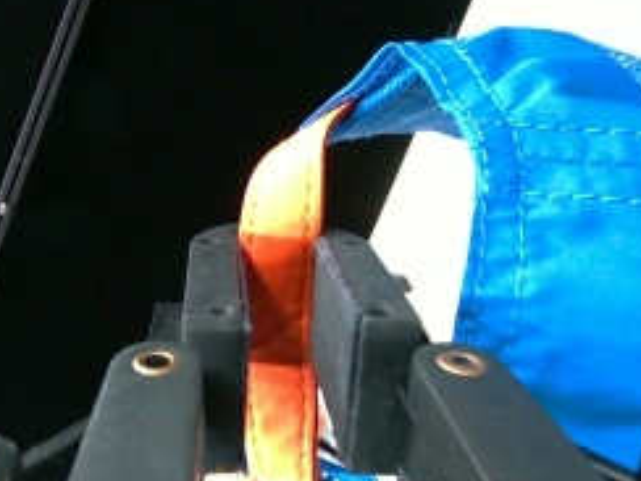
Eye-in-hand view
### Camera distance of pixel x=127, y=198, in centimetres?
116.7

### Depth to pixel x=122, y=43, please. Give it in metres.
1.077

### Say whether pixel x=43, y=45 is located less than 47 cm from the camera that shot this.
Nope

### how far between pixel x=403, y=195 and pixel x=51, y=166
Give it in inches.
30.0

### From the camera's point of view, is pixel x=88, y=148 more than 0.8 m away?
Yep

